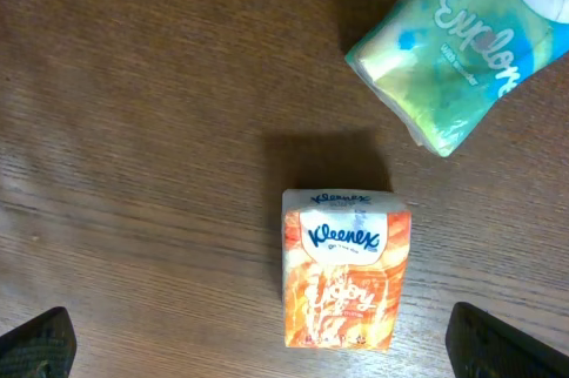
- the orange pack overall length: 7.4cm.
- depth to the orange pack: 15.4cm.
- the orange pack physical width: 5.1cm.
